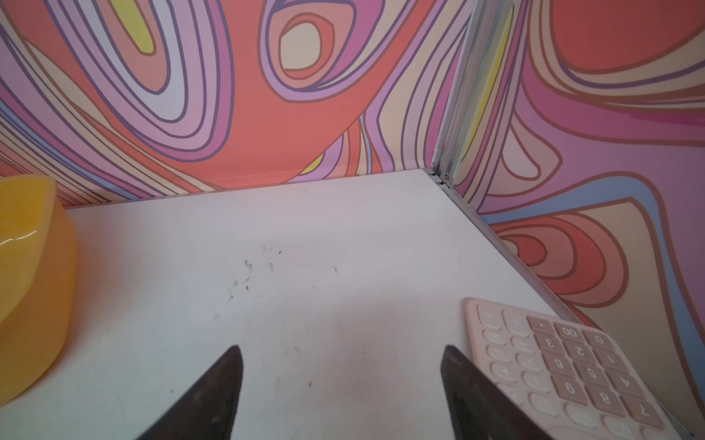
wrist-cam vertical offset from the tool axis to the pink calculator at (564, 362) ... 9cm down
the pink calculator at (564, 362) lateral offset from the fingertips ... 18cm to the right
remaining stroke from the gripper tips to the pink calculator at (564, 362) ... 7cm
